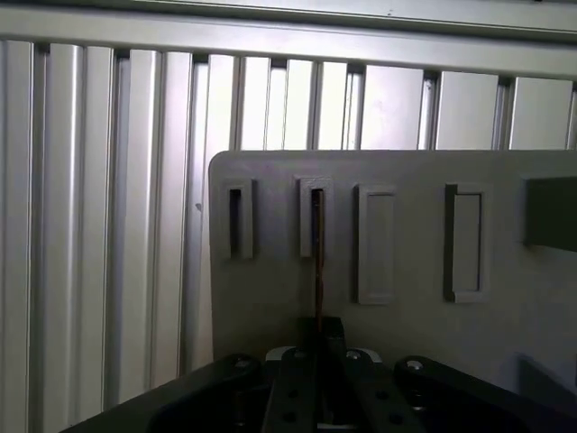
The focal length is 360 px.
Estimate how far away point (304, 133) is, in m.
0.183
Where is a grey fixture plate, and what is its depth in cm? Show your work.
Location: (524, 316)
Edges: (393, 151), (393, 362)
Size in the image = 362 - 151 = 211 px
True size: about 10.8 cm
Depth = focal length * true size / size in the image = 360 * 10.8 / 211 = 18.4 cm
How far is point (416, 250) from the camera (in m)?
0.179
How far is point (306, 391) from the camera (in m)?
0.093
